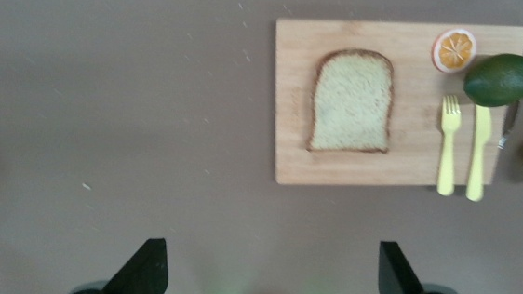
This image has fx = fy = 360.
[request] If someone wants to set a spoon beside the yellow fork at (451, 113) on the side opposite the gripper, which side, left or right, in the camera's view should they use?
[reply] Right.
[request] To push the yellow fork at (451, 113) aside, should the gripper travel along the right or left part of the frame?
[reply] Right.
